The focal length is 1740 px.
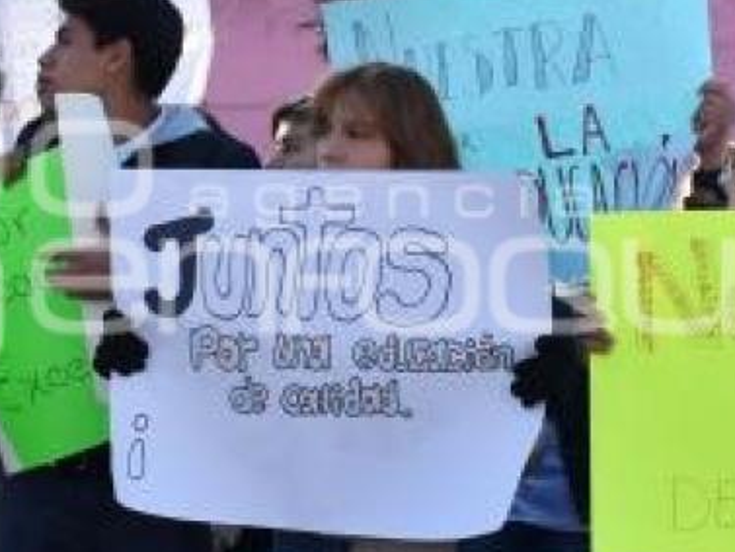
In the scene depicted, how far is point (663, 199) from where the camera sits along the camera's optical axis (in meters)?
4.31

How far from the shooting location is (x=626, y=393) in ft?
9.78

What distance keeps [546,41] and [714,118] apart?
59 cm

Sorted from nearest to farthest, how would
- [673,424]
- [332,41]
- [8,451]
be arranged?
[673,424] → [8,451] → [332,41]

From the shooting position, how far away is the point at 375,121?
327 cm

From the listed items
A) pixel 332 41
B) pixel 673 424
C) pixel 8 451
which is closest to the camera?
pixel 673 424

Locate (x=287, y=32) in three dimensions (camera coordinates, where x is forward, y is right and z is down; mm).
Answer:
(23210, -1071, -3273)

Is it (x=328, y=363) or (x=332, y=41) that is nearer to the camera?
(x=328, y=363)

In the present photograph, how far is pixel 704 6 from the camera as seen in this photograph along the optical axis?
4.34 m

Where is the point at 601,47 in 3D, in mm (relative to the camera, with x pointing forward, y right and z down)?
(4357, 580, -568)

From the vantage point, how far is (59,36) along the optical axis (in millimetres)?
3751

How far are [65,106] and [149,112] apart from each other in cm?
38

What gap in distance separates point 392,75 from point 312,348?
537mm

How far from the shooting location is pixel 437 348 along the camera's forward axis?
10.5 feet

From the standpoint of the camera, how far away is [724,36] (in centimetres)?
2043

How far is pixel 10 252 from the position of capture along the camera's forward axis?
3.60m

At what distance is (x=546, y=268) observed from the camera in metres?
3.16

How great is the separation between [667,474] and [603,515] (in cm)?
13

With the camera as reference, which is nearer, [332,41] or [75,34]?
[75,34]

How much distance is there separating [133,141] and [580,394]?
1142 millimetres

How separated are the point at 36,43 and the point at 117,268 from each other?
2921mm

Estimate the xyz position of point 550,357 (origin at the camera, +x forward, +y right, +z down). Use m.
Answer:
(3.12, 0.32, 0.14)

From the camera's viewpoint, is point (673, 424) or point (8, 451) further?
point (8, 451)
